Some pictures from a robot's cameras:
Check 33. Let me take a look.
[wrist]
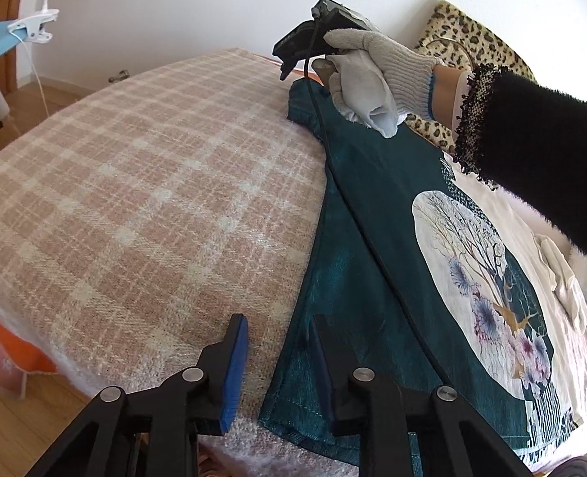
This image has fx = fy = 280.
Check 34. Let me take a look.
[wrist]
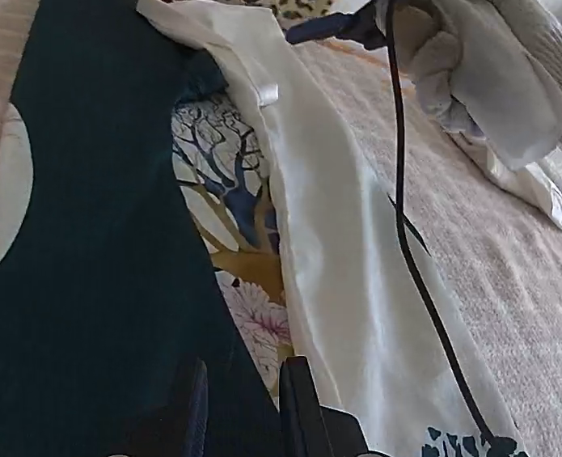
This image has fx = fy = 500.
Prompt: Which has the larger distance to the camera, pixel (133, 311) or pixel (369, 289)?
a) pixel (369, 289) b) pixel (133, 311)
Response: a

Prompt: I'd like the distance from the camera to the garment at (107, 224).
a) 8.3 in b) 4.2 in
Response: a

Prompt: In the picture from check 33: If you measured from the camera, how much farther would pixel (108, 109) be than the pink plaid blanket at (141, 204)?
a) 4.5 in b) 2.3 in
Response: b

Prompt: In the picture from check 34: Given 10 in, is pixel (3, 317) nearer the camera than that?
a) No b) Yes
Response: b

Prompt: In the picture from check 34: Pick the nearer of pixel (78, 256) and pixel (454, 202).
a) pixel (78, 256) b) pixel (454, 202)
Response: a

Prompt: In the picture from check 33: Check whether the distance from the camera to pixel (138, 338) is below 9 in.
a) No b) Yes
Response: b

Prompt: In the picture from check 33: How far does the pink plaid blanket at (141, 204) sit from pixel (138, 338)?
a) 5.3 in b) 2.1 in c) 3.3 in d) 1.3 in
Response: c

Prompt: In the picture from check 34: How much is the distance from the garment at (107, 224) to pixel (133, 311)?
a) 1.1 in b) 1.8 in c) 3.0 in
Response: b

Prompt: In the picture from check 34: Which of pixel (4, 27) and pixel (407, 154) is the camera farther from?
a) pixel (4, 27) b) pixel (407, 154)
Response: b

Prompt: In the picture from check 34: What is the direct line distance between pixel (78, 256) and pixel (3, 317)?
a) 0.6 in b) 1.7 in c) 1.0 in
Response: b

